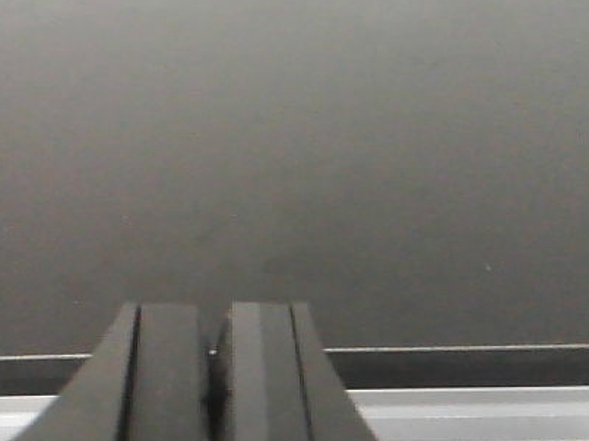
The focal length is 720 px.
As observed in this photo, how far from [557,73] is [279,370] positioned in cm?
38.4

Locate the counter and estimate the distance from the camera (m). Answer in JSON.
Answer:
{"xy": [237, 116], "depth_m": 0.406}

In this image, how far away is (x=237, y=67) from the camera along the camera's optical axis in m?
0.45

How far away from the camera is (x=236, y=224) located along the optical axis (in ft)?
1.09

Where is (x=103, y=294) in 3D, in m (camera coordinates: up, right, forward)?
(-0.031, -0.081, 0.302)

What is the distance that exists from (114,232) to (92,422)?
25.3 centimetres

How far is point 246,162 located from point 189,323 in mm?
264

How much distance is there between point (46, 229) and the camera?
332 mm

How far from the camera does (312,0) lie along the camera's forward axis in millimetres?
532

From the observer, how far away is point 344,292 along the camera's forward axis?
11.91 inches

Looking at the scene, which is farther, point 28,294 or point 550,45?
point 550,45

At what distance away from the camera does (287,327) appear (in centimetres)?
11.0

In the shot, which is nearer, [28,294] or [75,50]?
[28,294]

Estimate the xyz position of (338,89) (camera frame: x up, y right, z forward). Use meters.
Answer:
(0.078, 0.026, 0.427)

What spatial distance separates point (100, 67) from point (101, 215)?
0.15 meters

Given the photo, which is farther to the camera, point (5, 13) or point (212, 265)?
point (5, 13)

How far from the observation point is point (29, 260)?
31.6cm

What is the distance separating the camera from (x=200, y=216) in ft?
1.11
